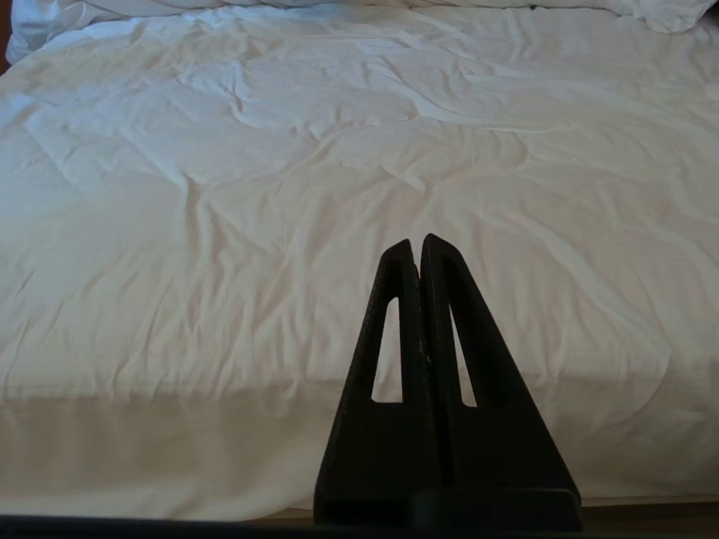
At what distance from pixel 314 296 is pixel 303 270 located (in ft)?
0.12

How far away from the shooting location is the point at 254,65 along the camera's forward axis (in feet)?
3.10

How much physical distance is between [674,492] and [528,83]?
0.66 metres

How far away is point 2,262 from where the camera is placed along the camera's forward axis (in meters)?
0.55

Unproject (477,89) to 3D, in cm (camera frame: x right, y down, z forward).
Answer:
(20.3, -31.1, 83.4)

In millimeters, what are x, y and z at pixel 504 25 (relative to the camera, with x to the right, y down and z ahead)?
(321, -543, 1069)

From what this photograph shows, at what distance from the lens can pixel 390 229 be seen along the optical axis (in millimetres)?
554

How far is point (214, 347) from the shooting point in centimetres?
46.5

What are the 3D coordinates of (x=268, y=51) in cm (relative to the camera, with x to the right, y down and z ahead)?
(-18.6, -44.7, 100.1)

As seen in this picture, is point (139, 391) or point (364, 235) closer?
point (139, 391)

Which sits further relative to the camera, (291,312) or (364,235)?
(364,235)

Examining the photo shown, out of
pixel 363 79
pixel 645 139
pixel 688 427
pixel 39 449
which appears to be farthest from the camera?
pixel 363 79

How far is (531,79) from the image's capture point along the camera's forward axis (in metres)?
0.85

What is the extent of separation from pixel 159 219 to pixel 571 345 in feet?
1.56

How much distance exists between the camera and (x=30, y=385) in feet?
1.53

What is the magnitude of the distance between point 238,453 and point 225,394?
0.08 m

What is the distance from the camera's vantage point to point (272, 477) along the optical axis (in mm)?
511

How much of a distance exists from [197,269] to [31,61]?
795 mm

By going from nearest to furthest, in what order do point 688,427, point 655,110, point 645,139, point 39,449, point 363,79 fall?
point 688,427
point 39,449
point 645,139
point 655,110
point 363,79

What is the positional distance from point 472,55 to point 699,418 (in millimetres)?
760

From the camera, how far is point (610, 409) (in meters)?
0.45

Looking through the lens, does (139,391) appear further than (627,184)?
No

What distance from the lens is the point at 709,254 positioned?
0.50m
